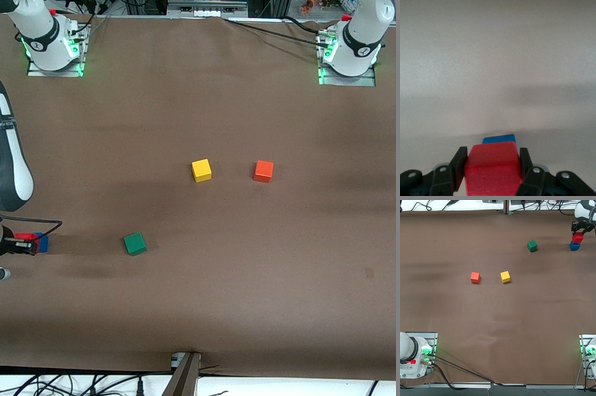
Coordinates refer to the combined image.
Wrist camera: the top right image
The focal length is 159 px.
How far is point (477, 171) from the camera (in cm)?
13.4
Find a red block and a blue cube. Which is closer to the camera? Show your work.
Red block: pixel (491, 171), depth: about 13.4 cm
Blue cube: pixel (499, 139), depth: about 23.2 cm
Depths: 13.4 < 23.2
Closer: red block
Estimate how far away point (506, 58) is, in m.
0.230
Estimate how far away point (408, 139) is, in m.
0.246
